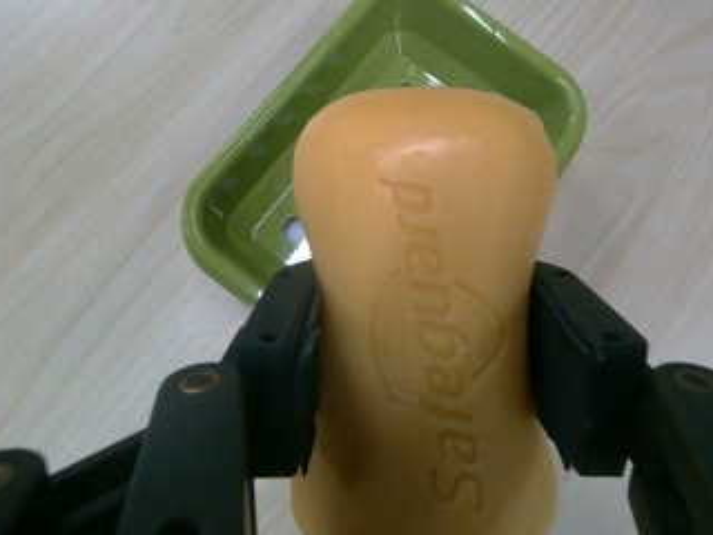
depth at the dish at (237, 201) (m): 0.17
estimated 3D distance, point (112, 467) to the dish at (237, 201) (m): 0.12
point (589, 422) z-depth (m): 0.07
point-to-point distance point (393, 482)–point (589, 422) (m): 0.03
